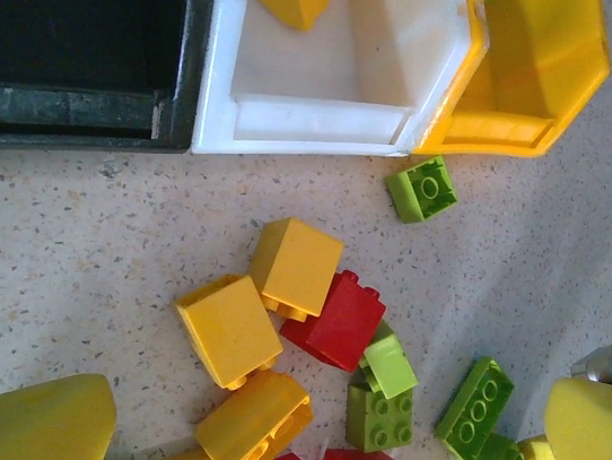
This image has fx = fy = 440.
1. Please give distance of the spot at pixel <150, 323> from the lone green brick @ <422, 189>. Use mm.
roughly 164 mm
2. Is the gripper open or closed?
The gripper is open, with its yellow fingers spread apart.
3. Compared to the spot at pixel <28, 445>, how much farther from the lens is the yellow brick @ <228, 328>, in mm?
roughly 118 mm
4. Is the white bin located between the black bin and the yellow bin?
Yes, it is between them.
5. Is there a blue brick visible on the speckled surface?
No, there is no blue brick visible on the surface.
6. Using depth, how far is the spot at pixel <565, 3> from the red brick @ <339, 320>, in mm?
roughly 245 mm
